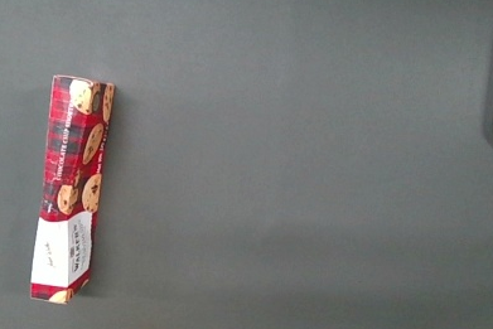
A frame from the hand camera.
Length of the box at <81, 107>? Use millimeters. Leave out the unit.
223
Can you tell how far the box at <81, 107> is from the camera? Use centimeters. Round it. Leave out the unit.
46
